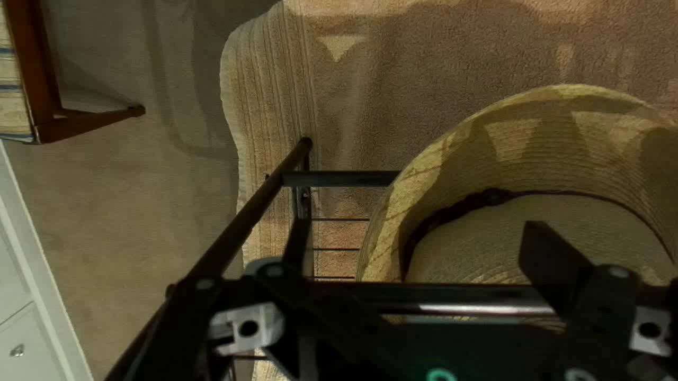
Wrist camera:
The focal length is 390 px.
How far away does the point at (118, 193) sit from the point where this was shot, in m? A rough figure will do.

It's roughly 1.39 metres from the lens.

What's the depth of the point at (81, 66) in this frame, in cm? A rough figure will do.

125 centimetres or so.

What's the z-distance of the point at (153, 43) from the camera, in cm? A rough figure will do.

It's about 121 centimetres away.

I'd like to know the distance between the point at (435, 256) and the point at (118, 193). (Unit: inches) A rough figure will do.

Looks like 55 inches.

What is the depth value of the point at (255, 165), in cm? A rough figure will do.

48 centimetres from the camera.

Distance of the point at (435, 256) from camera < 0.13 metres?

No

